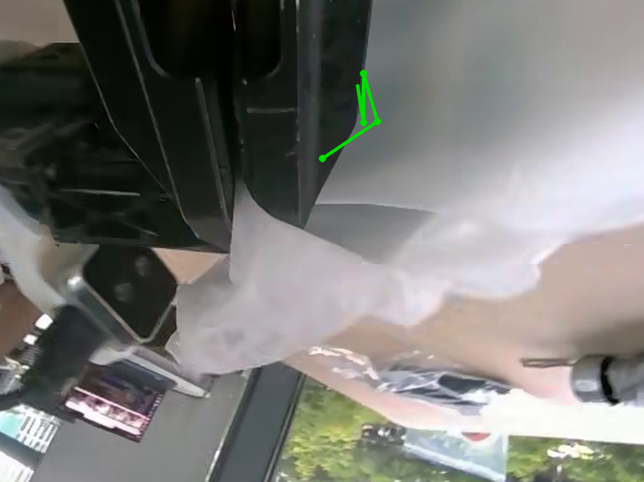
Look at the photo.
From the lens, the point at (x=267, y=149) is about 65 millimeters away.
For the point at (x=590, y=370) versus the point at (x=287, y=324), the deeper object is the point at (x=590, y=370).
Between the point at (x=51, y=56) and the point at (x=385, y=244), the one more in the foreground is the point at (x=385, y=244).
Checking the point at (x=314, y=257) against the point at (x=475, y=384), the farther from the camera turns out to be the point at (x=475, y=384).
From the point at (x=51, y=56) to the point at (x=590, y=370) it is 421 millimeters.
